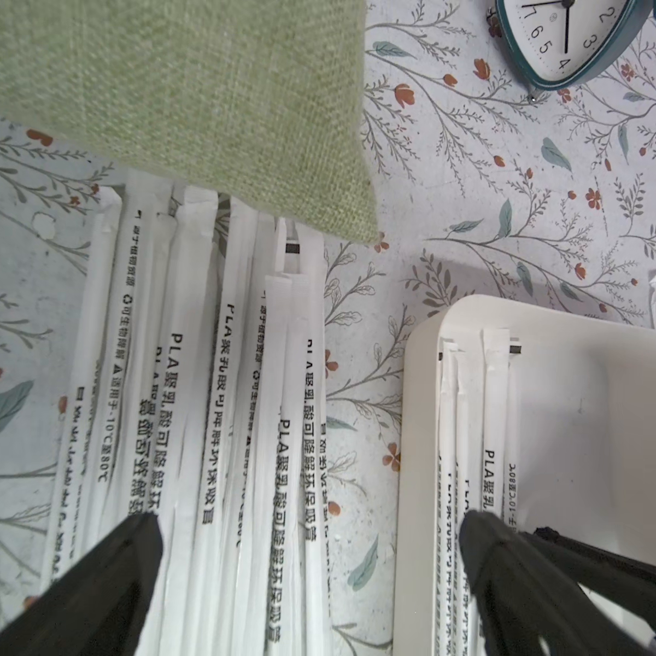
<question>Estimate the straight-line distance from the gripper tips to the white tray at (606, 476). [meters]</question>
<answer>around 0.241 meters</answer>
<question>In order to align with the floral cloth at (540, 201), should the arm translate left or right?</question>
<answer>right</answer>
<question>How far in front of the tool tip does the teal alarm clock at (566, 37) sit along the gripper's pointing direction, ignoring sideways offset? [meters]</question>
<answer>around 0.225 meters</answer>
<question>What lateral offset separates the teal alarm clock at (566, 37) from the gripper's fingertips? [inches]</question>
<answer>right: 6.2 inches</answer>
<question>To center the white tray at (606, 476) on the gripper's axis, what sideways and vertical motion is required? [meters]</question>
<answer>right: 0.188 meters, down: 0.104 meters</answer>
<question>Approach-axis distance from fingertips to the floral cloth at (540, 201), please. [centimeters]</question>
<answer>around 20.1 centimeters</answer>
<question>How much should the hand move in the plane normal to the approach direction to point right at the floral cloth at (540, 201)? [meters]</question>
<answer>right: 0.153 meters, up: 0.045 meters</answer>
